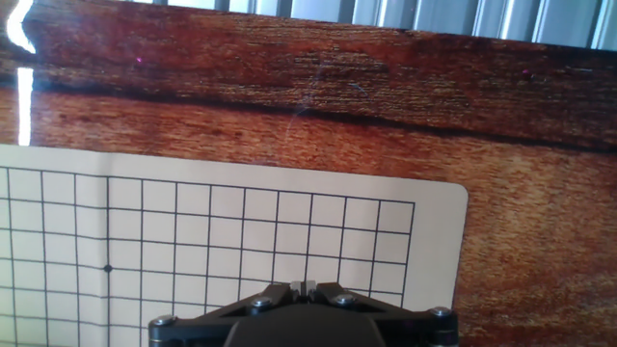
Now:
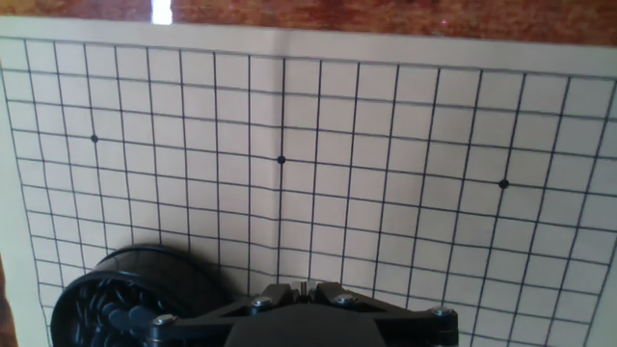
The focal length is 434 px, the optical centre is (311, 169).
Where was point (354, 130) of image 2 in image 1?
[175, 241]
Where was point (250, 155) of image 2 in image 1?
[77, 265]
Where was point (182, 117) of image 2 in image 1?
[9, 229]
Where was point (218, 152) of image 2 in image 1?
[45, 262]
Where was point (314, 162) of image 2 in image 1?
[140, 270]
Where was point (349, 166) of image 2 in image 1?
[172, 273]
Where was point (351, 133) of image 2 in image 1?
[173, 243]
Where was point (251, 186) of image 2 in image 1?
[79, 294]
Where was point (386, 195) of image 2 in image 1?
[207, 298]
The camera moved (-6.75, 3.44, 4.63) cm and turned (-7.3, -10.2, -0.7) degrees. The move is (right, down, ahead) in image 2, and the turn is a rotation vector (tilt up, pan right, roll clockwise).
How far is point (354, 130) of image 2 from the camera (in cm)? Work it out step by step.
Match in image 1: (175, 241)
Lens distortion: small
Corrected for the turn = (175, 241) rotated by (7.3, 10.2, 0.7) degrees = (257, 182)
Parallax in x = 257 - 354 = -97 px
Pixels from centre = 257 - 311 = -54 px
Depth = (focal length * move right - pixels from centre * move ahead) / parallax = (434 * (-6.75) - (-54) * 4.63) / (-97) = (-2929.5 - (-250.02)) / (-97) = -2679.48 / (-97) = 27.6 cm
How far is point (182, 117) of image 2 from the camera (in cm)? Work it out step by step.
Match in image 1: (9, 229)
Lens distortion: small
Corrected for the turn = (9, 229) rotated by (7.3, 10.2, 0.7) degrees = (114, 167)
Parallax in x = 114 - 182 = -68 px
Pixels from centre = 114 - 311 = -197 px
Depth = (focal length * move right - pixels from centre * move ahead) / parallax = (434 * (-6.75) - (-197) * 4.63) / (-68) = (-2929.5 - (-912.11)) / (-68) = -2017.39 / (-68) = 29.7 cm
